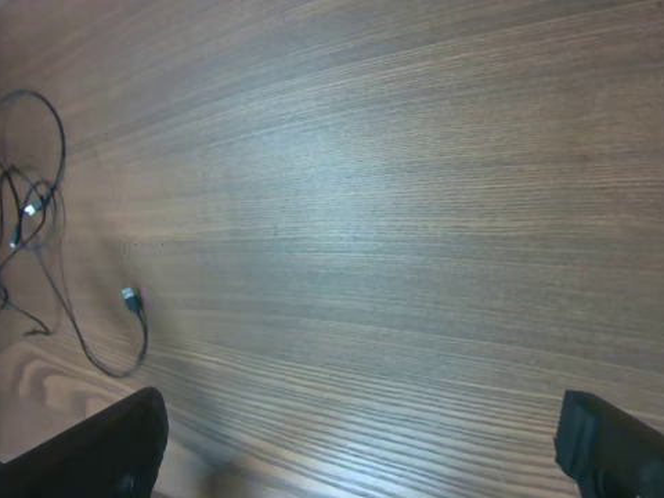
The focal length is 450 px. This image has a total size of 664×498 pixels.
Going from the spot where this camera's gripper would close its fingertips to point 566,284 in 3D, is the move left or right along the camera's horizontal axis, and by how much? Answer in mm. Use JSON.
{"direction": "right", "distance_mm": 158}

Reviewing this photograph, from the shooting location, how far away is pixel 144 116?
1.877 ft

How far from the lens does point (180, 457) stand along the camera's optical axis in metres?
0.570

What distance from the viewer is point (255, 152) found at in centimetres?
46.8

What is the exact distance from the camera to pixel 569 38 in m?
0.295

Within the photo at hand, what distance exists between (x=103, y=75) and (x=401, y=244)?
492 mm

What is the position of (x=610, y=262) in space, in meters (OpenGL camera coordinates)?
(0.189, -0.009, -0.288)

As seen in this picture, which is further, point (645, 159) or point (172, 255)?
point (172, 255)

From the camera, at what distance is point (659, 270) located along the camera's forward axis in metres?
0.272

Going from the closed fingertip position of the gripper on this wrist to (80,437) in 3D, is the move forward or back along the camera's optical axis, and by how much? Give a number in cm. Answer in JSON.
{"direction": "back", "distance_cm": 2.2}

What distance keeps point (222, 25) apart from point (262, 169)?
16.6 cm

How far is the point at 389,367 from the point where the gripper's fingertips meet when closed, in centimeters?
30.8

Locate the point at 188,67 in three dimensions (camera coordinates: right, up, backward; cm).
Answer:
(-16.1, 20.6, -52.0)

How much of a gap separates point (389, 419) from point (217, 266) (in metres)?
0.249

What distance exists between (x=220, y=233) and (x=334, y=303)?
164mm

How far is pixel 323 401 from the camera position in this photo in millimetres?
436

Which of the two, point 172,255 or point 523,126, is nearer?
point 523,126

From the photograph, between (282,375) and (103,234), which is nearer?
(282,375)

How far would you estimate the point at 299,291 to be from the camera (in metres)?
0.445

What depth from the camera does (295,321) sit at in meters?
0.450

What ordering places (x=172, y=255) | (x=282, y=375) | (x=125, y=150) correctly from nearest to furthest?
(x=282, y=375), (x=172, y=255), (x=125, y=150)

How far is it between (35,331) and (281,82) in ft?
2.042

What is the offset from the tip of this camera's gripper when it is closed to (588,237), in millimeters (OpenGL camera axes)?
(169, 43, -200)

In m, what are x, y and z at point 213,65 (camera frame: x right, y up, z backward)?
(-0.127, 0.199, -0.498)

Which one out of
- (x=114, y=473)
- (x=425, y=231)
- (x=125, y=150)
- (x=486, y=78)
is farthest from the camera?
(x=125, y=150)

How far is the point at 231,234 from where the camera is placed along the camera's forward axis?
49.5 centimetres

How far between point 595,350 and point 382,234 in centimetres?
18.6
